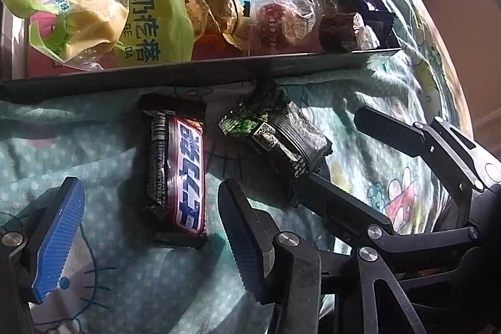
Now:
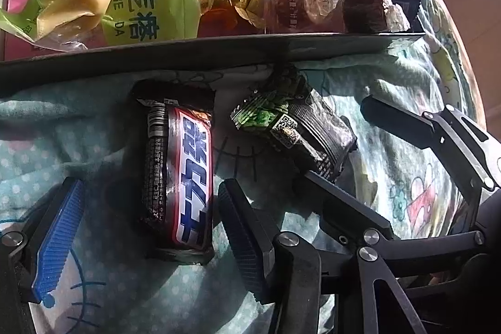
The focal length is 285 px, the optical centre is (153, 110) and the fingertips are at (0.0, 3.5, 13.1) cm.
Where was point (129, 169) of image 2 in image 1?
[136, 166]
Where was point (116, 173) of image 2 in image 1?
[125, 169]
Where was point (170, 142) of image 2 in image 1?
[170, 144]
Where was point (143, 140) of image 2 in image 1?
[148, 143]
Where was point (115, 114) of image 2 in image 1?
[124, 121]
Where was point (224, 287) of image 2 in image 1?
[217, 270]
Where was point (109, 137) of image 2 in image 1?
[118, 139]
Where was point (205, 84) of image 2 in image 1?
[198, 97]
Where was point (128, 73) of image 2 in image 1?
[135, 89]
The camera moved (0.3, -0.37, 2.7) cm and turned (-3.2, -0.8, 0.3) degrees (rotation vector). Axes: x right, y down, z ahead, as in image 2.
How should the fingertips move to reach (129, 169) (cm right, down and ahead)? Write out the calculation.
Same point in image 1: (136, 166)
Lens distortion: small
Without the rotation = (136, 166) rotated by (3.2, 0.8, -0.3) degrees = (140, 150)
Shift in y = 150 − 169 = -19 px
Pixels from centre = 150 − 110 = 40 px
Depth = (focal length × move down − pixels from centre × move ahead) / shift = (285 × (-0.37) − 40 × 2.7) / (-19) = (-105.45 − 108) / (-19) = -213.45 / (-19) = 11.2 cm
Right of the camera = (x − centre x) × depth / focal length = (129 − 153) × 11.2 / 285 = -0.9 cm
Down from the camera = (y − centre y) × depth / focal length = (169 − 110) × 11.2 / 285 = 2.3 cm
Offset = (right, down, depth) − fingertips = (-0.9, 2.3, 11.2) − (0.0, 3.5, 13.1) = (-0.9, -1.2, -1.9) cm
Between the fingers? maybe
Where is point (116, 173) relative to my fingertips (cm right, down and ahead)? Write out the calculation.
Same point in image 1: (125, 169)
Lens distortion: small
Without the rotation = (125, 169) rotated by (3.2, 0.8, -0.3) degrees = (130, 153)
Shift in y = 153 − 173 = -20 px
Pixels from centre = 153 − 110 = 43 px
Depth = (focal length × move down − pixels from centre × move ahead) / shift = (285 × (-0.37) − 43 × 2.7) / (-20) = (-105.45 − 116.1) / (-20) = -221.55 / (-20) = 11.1 cm
Right of the camera = (x − centre x) × depth / focal length = (116 − 153) × 11.1 / 285 = -1.4 cm
Down from the camera = (y − centre y) × depth / focal length = (173 − 110) × 11.1 / 285 = 2.5 cm
Offset = (right, down, depth) − fingertips = (-1.4, 2.5, 11.1) − (0.0, 3.5, 13.1) = (-1.4, -1.0, -2.0) cm
Between the fingers? maybe
